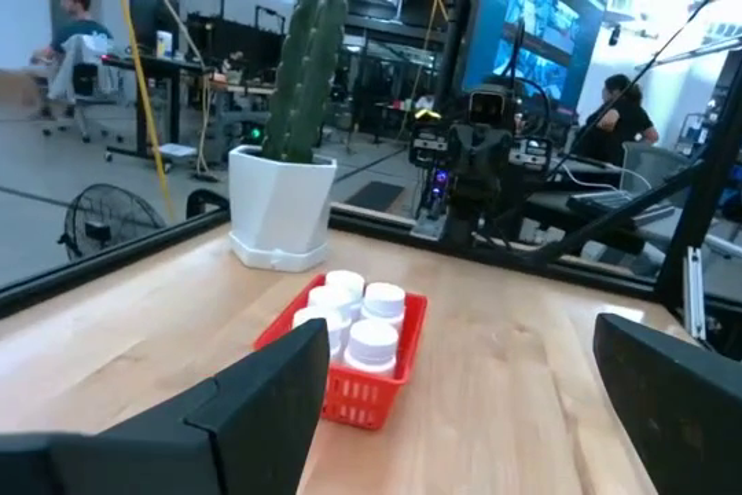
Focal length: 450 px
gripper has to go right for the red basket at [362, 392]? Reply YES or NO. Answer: NO
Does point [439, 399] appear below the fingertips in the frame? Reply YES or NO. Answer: YES.
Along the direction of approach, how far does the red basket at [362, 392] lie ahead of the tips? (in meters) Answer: About 0.169 m along the axis.
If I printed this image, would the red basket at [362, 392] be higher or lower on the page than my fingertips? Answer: In the image, the red basket at [362, 392] appears lower than the fingertips.
